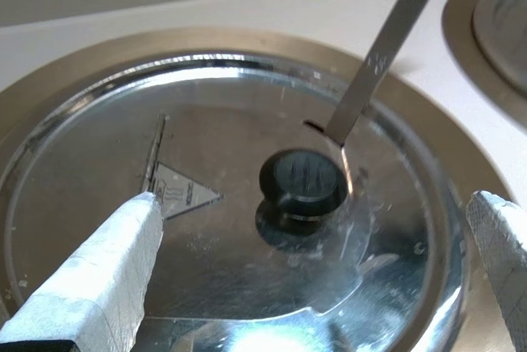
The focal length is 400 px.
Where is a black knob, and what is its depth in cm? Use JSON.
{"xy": [302, 180], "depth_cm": 19.5}
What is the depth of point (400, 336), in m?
0.18
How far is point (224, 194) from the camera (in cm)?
21.4
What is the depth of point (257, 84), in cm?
26.8
